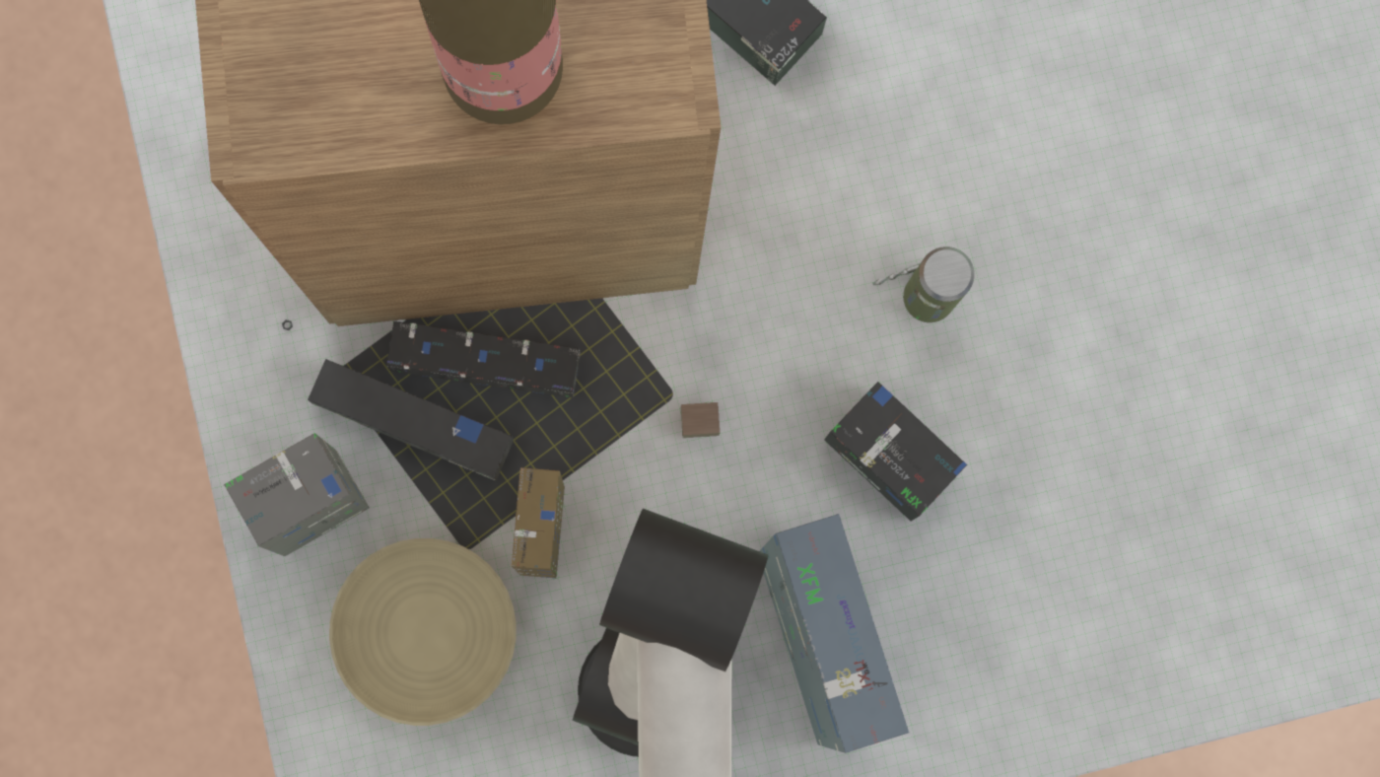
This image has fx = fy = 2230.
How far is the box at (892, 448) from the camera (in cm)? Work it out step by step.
Physical span: about 11.8 cm
Opposite edges: (851, 410), (940, 494)
Span in the image = sqrt((940 - 851)^2 + (494 - 410)^2) = 122 px
Distance = focal length * physical span / span in the image = 2230 * 11.8 / 122 = 215.7 cm
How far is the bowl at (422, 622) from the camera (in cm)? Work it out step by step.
Physical span: about 17.9 cm
Opposite edges: (422, 538), (422, 725)
Span in the image = 725 - 538 = 187 px
Distance = focal length * physical span / span in the image = 2230 * 17.9 / 187 = 213.5 cm
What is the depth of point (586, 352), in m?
2.227
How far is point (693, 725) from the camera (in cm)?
176.4
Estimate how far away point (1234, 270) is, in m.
2.257
